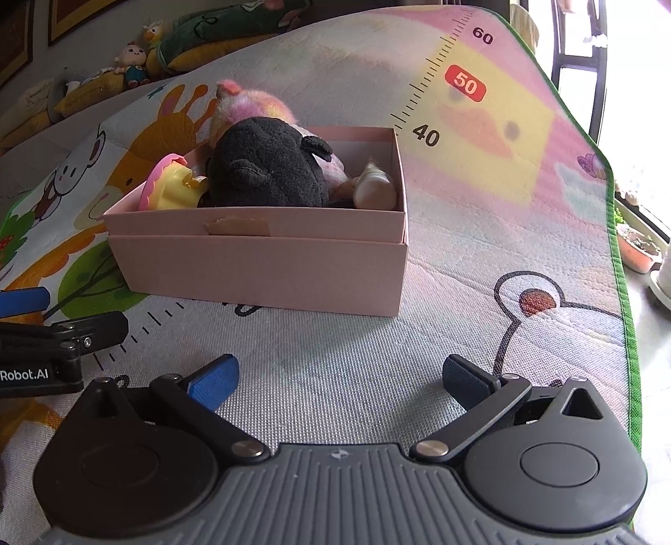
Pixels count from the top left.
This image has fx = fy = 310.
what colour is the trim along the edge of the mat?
green
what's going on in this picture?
a robot gripper is facing an open box of toys sitting on a padded mat with cartoon animals, with another gripper poking in from the left.
Camera distance of the point at (x=252, y=107)?
8.7 inches
Taking depth into account, what's the distance between the beige bottle-like toy at (x=378, y=189) and the pink cardboard box at (x=269, y=273)?
3.2 inches
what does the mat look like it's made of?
quilted fabric
